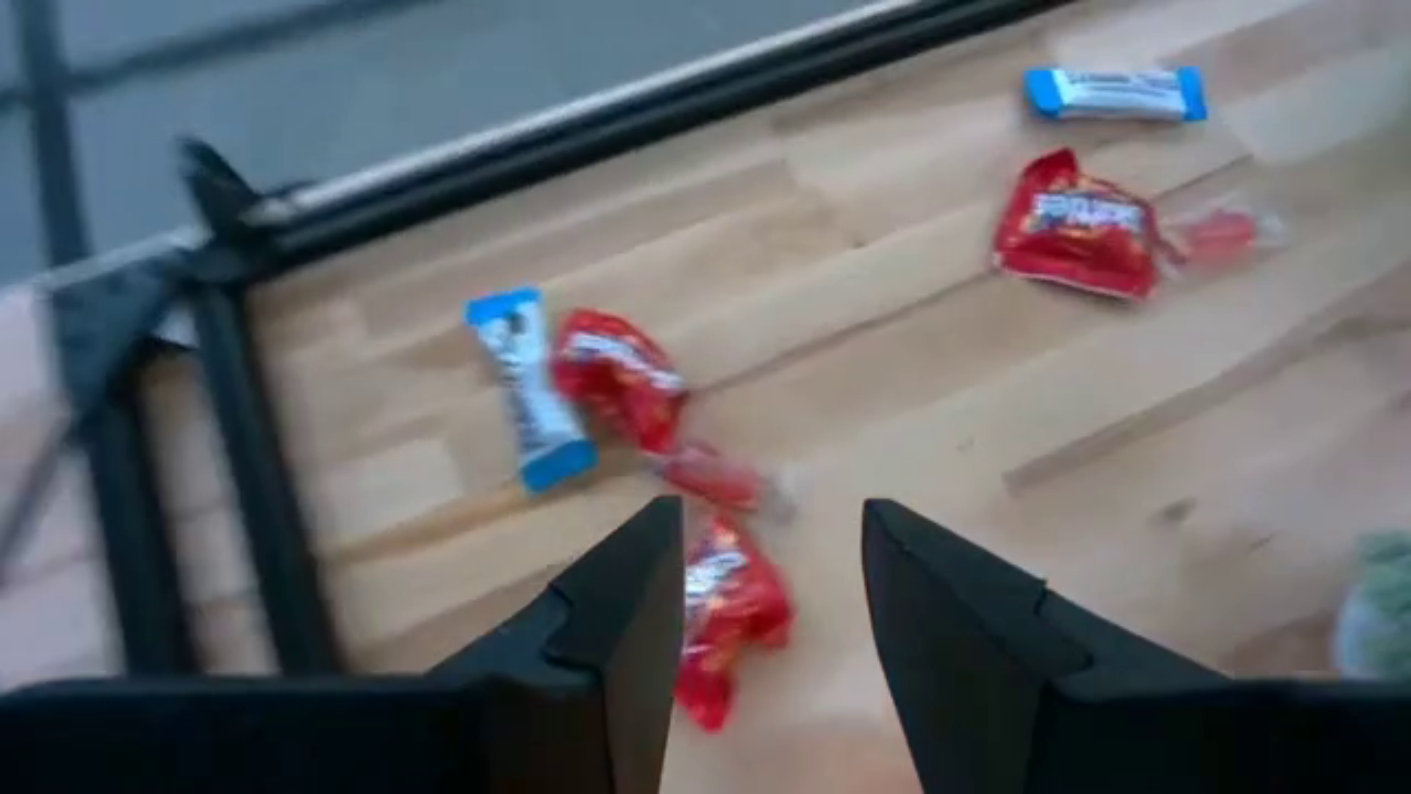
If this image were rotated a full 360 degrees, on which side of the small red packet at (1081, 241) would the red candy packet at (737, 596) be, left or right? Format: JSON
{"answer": "left"}
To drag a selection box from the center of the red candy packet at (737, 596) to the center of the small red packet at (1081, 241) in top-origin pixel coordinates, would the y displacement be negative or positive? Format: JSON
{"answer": "negative"}
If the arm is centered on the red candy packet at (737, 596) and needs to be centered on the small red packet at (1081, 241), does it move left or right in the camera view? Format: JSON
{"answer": "right"}
